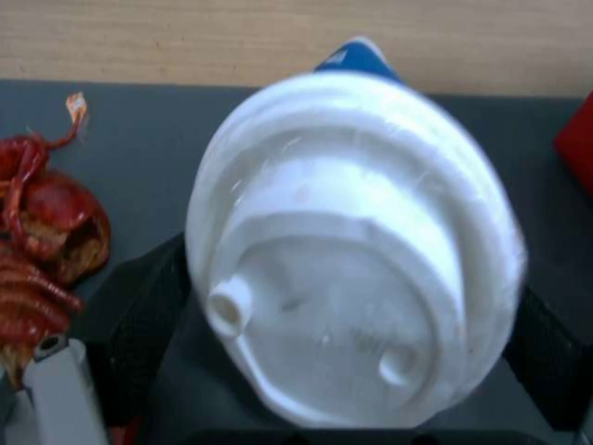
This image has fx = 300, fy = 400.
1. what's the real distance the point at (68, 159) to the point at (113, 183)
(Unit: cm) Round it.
3 centimetres
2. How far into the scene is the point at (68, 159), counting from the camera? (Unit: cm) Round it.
16 centimetres
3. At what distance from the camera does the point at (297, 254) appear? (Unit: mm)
68 millimetres
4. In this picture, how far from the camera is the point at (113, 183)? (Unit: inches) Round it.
6 inches
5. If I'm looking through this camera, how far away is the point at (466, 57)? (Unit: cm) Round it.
27 centimetres
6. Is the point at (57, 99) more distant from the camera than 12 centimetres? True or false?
true
